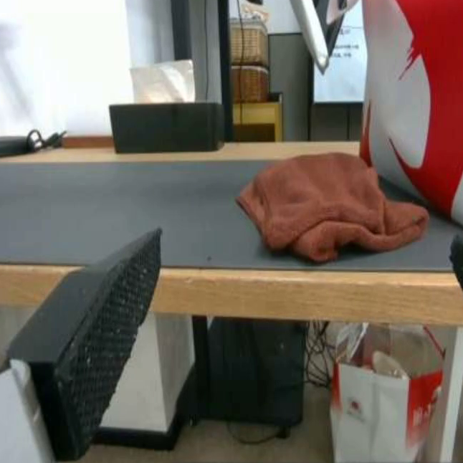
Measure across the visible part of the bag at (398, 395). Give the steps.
Actual span ≈ 27.0 cm
Edge pixels: (332, 391), (436, 398)
Span in pixels = √((436 − 332)² + (398 − 391)²) = 104 px
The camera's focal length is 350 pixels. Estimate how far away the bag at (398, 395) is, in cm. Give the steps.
Depth = focal length × actual span / span in pixels = 350 × 27.0 / 104 = 90.9 cm
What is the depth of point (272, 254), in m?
0.261
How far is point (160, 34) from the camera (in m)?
1.017
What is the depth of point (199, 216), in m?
0.347
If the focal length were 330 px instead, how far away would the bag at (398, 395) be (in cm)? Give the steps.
Depth = focal length × actual span / span in pixels = 330 × 27.0 / 104 = 85.7 cm
